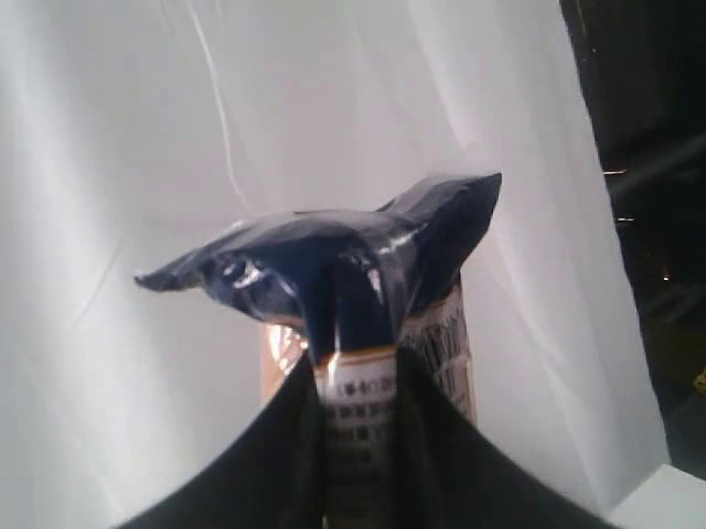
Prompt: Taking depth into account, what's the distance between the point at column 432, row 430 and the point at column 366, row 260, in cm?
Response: approximately 3.0 cm

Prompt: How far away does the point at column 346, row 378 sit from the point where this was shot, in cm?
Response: approximately 9.3 cm

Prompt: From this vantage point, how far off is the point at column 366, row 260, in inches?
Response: approximately 3.8 in

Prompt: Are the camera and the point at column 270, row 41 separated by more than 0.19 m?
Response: yep

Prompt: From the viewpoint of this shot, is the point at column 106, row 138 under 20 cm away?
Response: nope

